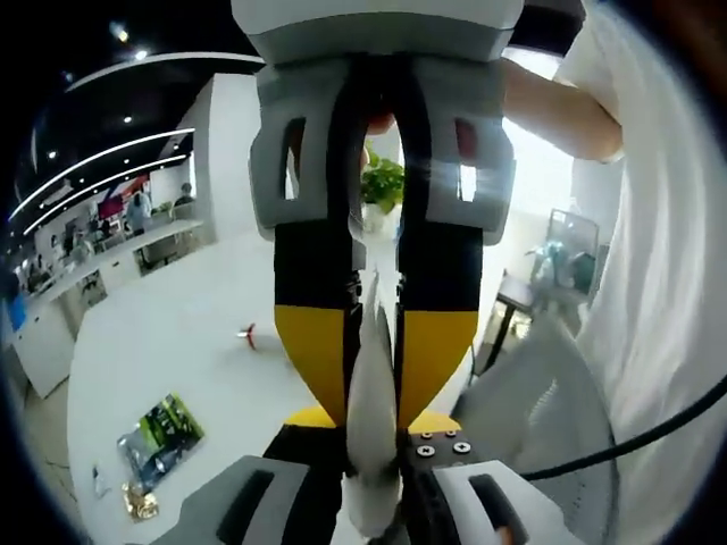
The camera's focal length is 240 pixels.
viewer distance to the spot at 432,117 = 50mm
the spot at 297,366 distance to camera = 66mm
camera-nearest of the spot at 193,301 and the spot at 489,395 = the spot at 489,395
